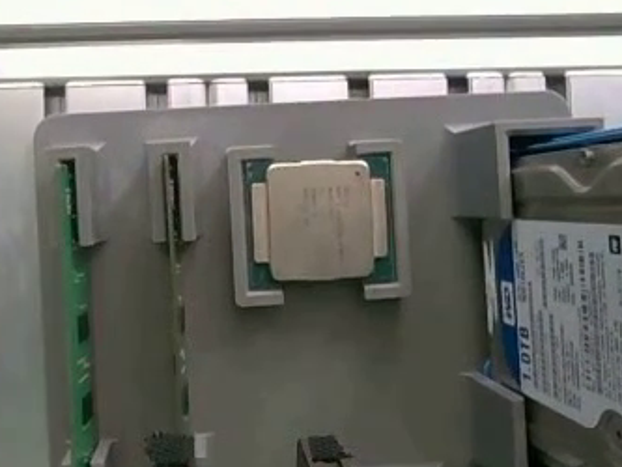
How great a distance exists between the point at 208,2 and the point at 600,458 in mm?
205

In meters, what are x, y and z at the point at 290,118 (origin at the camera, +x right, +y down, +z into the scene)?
(-0.008, -0.044, 0.283)

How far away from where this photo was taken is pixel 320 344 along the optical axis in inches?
11.29

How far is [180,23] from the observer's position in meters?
0.282

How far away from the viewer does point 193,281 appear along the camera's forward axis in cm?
27.7

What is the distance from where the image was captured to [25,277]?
0.272 m

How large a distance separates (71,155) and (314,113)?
0.094 metres

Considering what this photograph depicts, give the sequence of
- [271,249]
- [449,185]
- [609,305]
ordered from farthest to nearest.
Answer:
[449,185] → [271,249] → [609,305]

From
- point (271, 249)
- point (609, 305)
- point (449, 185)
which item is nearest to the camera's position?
point (609, 305)

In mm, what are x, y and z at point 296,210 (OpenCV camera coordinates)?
(-6, -9, 270)

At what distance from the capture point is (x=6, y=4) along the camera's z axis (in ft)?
0.886

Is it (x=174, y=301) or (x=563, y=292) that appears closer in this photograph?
(x=563, y=292)

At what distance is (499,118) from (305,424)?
14.0 cm

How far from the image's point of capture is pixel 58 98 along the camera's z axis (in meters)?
0.277

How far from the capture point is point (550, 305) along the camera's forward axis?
24.2 cm

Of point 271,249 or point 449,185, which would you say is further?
point 449,185

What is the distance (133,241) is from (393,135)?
0.108 meters

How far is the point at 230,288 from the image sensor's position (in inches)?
11.01

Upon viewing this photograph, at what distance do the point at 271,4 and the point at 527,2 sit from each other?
104 mm

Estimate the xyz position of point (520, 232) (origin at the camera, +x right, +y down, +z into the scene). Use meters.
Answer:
(0.069, -0.001, 0.257)

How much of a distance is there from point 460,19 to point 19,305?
208 mm

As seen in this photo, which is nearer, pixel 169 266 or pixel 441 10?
pixel 169 266

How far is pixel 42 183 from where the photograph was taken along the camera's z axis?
26.9 centimetres
